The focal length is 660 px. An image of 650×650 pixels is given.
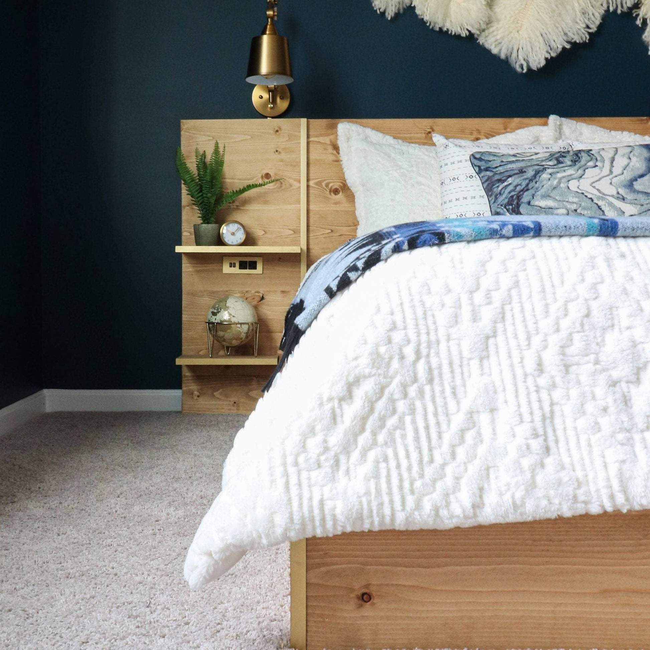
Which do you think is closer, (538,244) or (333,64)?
(538,244)

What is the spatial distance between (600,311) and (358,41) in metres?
2.18

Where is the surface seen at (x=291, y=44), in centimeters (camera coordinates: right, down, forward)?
(-14, -115, 269)

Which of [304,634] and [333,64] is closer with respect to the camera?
[304,634]

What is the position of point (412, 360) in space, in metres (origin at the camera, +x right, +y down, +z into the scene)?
(0.11, 0.04, 0.83)

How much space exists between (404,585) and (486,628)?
13cm

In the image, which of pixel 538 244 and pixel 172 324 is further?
pixel 172 324

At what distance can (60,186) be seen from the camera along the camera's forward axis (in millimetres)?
2658

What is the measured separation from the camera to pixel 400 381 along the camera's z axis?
2.68 ft

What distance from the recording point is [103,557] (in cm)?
128

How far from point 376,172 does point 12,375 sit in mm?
1546

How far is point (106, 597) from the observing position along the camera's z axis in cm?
111

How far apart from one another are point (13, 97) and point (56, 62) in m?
0.32

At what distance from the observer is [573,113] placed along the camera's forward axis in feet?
8.82

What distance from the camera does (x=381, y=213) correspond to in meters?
2.38

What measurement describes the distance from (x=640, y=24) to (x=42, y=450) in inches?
109

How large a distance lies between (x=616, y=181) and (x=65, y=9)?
219 cm

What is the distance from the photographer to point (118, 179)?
2.67 metres

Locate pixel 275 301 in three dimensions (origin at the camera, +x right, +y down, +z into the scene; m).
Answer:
(-0.20, -0.10, 2.69)

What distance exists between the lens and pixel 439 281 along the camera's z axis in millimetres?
861

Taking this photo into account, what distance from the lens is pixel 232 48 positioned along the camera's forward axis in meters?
2.68
